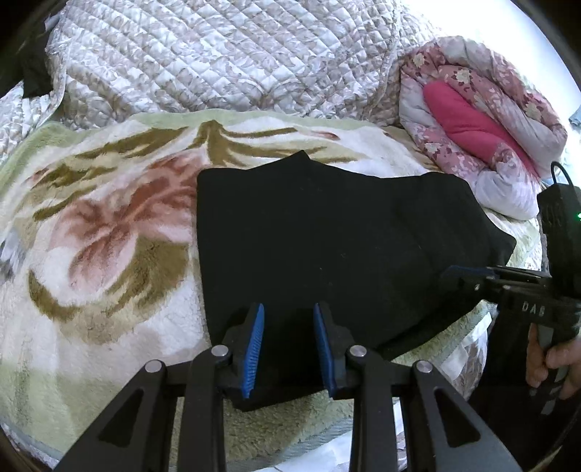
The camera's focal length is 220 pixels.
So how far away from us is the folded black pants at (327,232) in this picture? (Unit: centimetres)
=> Close to 17.8 cm.
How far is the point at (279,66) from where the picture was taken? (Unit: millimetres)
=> Looks like 342 mm.
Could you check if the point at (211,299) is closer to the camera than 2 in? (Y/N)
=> N
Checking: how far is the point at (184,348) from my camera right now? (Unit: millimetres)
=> I'd estimate 111 mm.
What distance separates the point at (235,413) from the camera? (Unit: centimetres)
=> About 9.4 cm.
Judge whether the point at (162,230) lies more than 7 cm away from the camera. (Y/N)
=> Y
